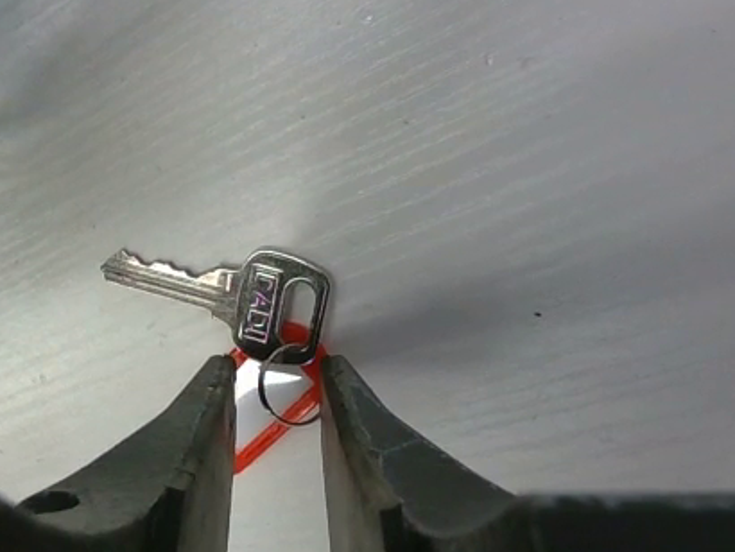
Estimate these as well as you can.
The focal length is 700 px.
lens-to-pixel [144, 416] distance (cm): 16.8
pixel [0, 371] camera distance (cm): 17.1
pixel [615, 58] distance from viewpoint (cm): 12.4
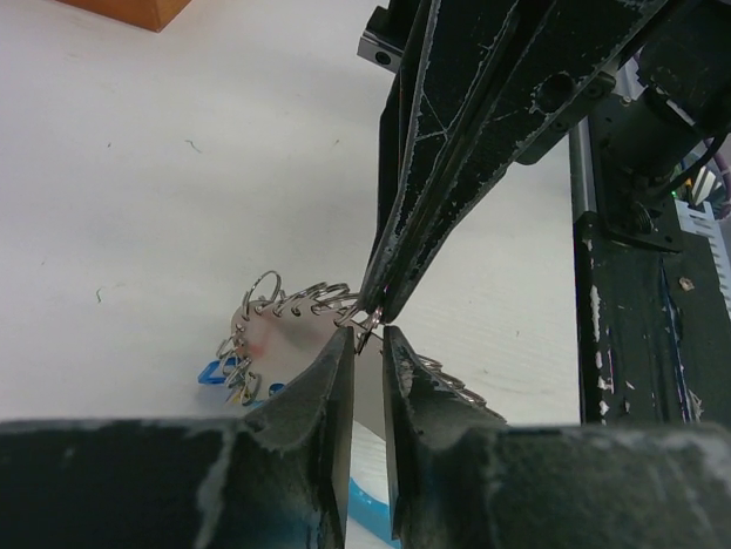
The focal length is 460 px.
lens-to-pixel [357, 266] distance (cm): 31.5
pixel [113, 258] camera distance (cm): 28.7
pixel [580, 107] distance from viewpoint (cm): 14.0
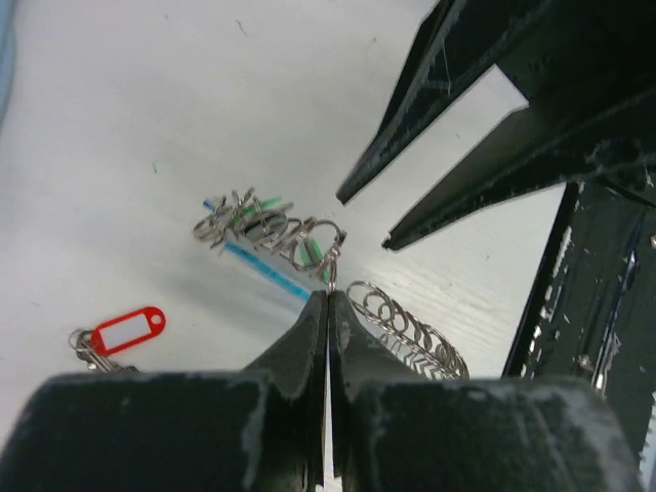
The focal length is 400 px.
lens-to-pixel [519, 57] distance (cm): 13.8
pixel [24, 246] camera distance (cm): 26.9
pixel [491, 204] distance from viewpoint (cm): 12.4
